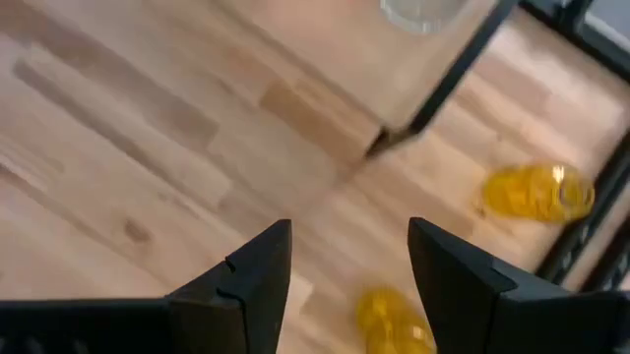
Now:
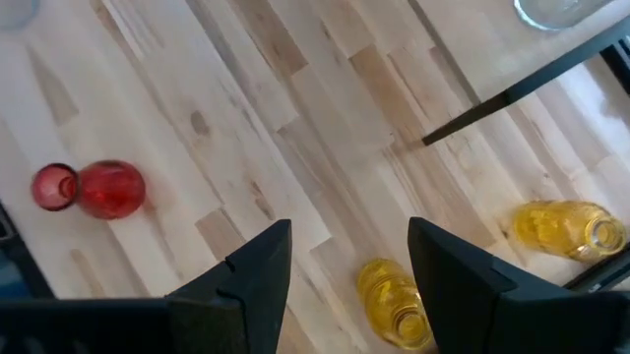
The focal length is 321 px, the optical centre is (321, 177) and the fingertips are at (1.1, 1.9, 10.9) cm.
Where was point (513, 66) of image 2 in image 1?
[410, 81]
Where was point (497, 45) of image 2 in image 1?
[388, 63]
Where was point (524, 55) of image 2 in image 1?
[418, 63]
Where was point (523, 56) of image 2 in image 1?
[417, 65]
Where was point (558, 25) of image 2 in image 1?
[442, 18]
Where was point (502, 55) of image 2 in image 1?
[397, 71]
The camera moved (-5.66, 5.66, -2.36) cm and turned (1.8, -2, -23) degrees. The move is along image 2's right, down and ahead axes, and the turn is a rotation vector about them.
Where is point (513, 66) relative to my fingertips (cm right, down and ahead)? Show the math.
In image 1: (410, 81)
Lens distortion: small
Corrected for the turn = (410, 81) rotated by (-1.8, 2, 23) degrees = (450, 135)
Parallax in y = 135 - 66 = 69 px
Pixels from centre = 135 - 177 = -42 px
Depth = (focal length × move down - pixels from centre × move ahead) / parallax = (321 × 5.66 - (-42) × (-2.36)) / 69 = (1816.86 - 99.12) / 69 = 1717.74 / 69 = 24.9 cm
Right of the camera ≈ 15.1 cm
Down from the camera ≈ -8.8 cm
Offset = (right, down, depth) - fingertips = (15.1, -8.8, 24.9) - (1.1, 1.9, 10.9) = (14.0, -10.7, 14.0) cm
Between the fingers? no
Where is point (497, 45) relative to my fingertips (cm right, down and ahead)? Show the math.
In image 1: (388, 63)
Lens distortion: small
Corrected for the turn = (388, 63) rotated by (-1.8, 2, 23) degrees = (436, 110)
Parallax in y = 110 - 45 = 65 px
Pixels from centre = 110 - 177 = -67 px
Depth = (focal length × move down - pixels from centre × move ahead) / parallax = (321 × 5.66 - (-67) × (-2.36)) / 65 = (1816.86 - 158.12) / 65 = 1658.74 / 65 = 25.5 cm
Right of the camera ≈ 14.2 cm
Down from the camera ≈ -10.7 cm
Offset = (right, down, depth) - fingertips = (14.2, -10.7, 25.5) - (1.1, 1.9, 10.9) = (13.1, -12.6, 14.6) cm
Between the fingers? no
